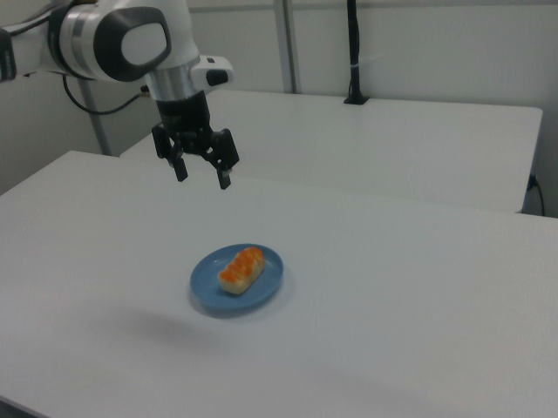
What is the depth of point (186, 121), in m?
0.80
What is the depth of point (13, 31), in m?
0.67
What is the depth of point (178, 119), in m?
0.80
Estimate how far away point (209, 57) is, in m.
0.81
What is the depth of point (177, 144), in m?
0.85
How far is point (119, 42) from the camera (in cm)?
65.1
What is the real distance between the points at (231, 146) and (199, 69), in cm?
13.1
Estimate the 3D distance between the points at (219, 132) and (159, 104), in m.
0.10
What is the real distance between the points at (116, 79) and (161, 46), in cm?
7.4
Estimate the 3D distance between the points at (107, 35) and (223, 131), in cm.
23.3
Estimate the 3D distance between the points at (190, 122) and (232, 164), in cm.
9.3
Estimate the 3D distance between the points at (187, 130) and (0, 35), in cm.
27.3
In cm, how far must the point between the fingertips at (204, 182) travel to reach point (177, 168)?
5.2
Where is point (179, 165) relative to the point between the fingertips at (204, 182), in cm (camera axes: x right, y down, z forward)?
-4.3, -3.0, 0.1
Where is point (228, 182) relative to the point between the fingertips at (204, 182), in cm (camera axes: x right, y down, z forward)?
4.5, 0.2, -3.5
